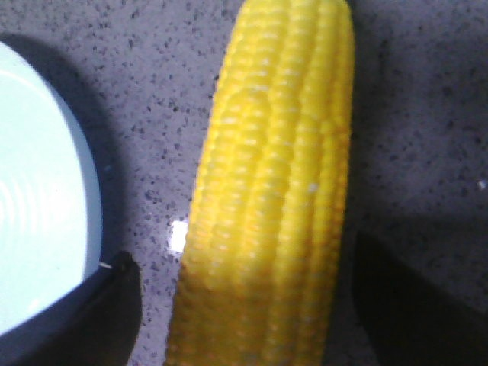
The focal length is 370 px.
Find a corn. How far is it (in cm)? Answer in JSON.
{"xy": [253, 299], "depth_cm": 9.7}
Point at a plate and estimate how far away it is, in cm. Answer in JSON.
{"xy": [49, 192], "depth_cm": 17.5}
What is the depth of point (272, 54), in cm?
10.6
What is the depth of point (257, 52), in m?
0.107
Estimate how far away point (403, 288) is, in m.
0.087
